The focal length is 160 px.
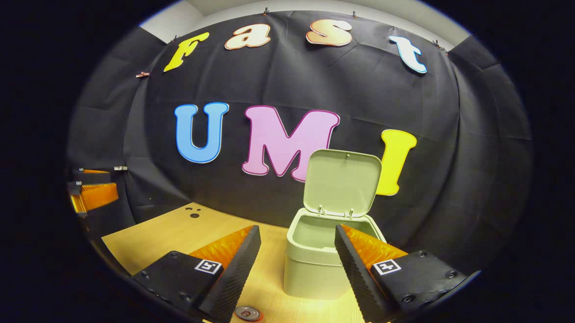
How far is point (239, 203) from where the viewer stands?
72.6 centimetres

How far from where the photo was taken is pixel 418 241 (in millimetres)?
479

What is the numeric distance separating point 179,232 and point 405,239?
3.734 ft

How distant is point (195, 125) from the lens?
0.60 metres

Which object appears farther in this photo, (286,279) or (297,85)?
(297,85)

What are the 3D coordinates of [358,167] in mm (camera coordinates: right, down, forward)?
(177, 17, 362)

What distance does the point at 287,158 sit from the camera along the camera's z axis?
1.936ft

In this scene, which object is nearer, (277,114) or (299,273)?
(299,273)

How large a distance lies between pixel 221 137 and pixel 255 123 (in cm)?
17.0

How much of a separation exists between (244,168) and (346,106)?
1.606 feet

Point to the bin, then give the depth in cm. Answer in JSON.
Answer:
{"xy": [313, 264], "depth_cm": 22.3}

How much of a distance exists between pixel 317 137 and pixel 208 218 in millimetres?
719

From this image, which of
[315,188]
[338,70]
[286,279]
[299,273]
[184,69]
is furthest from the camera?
[184,69]

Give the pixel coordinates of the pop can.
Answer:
(247, 313)

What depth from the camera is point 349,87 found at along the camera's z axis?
1.584 feet

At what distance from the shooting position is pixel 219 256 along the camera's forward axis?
0.08 meters

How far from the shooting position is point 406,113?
44.3 cm

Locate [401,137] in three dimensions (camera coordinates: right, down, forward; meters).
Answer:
(0.420, -0.101, 0.464)

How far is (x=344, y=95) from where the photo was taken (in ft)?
1.62
